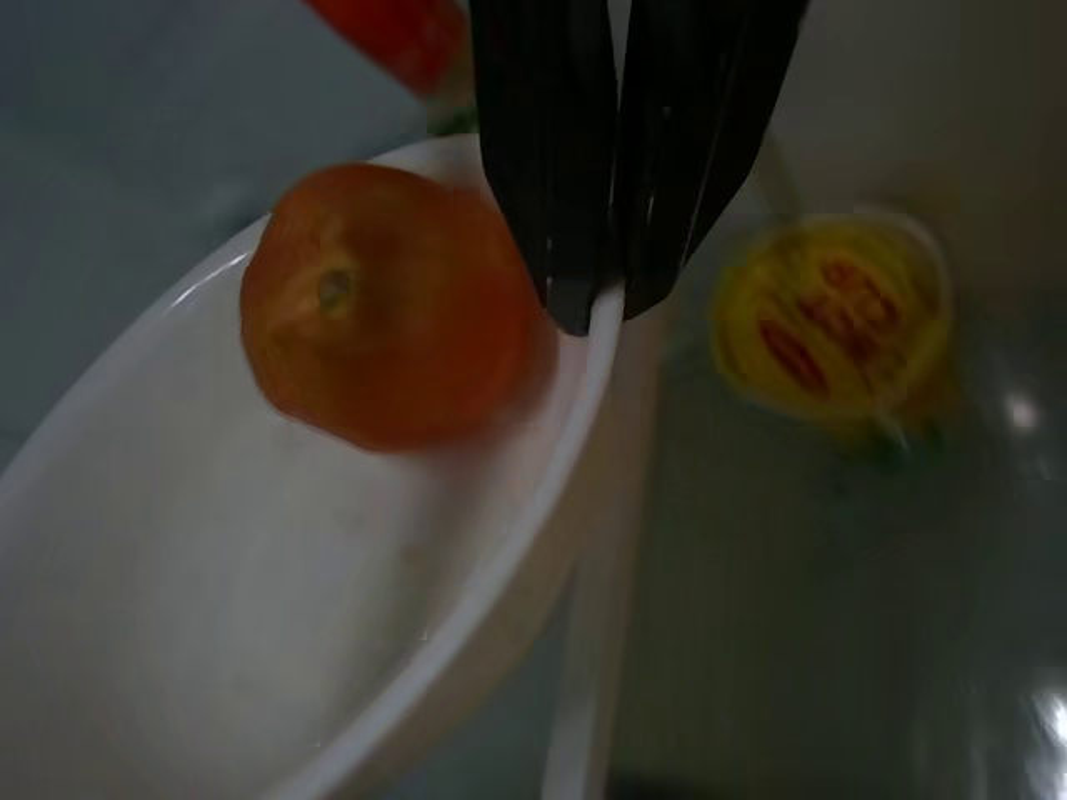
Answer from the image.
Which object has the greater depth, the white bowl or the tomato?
The white bowl is the farther one.
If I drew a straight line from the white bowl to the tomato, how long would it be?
Roughly 3.7 in.
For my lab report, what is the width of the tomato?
The tomato: about 2.3 in.
